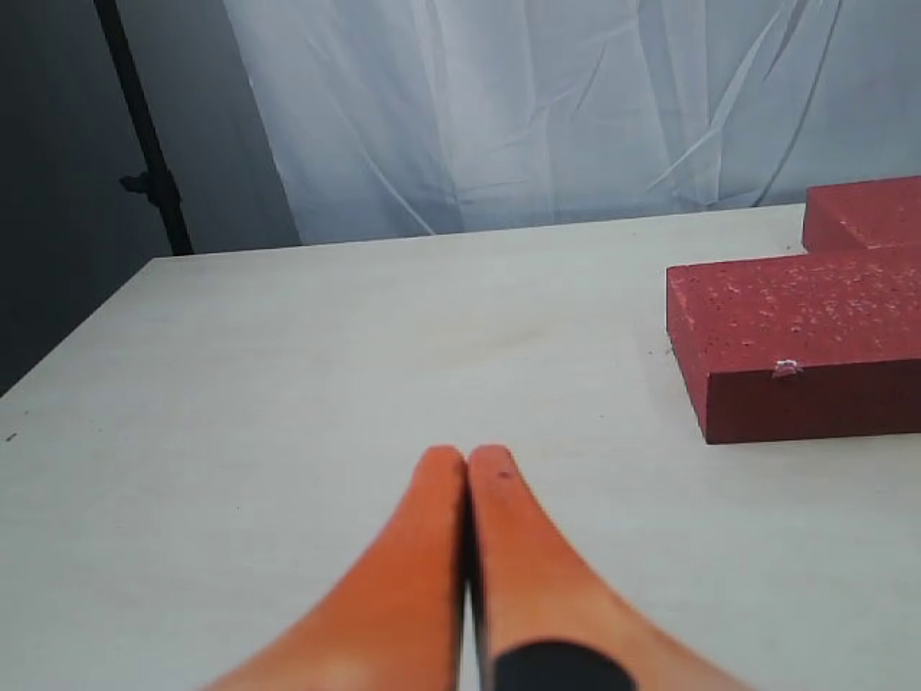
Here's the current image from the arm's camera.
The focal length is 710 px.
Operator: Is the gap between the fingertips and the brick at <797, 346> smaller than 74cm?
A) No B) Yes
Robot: B
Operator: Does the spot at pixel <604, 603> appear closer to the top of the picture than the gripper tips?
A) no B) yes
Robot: A
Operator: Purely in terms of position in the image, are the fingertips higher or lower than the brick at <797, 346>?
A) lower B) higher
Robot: A
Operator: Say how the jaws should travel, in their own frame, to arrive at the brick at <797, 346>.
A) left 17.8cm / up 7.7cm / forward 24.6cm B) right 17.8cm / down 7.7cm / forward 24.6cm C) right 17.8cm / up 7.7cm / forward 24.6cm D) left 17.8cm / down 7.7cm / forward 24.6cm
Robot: B
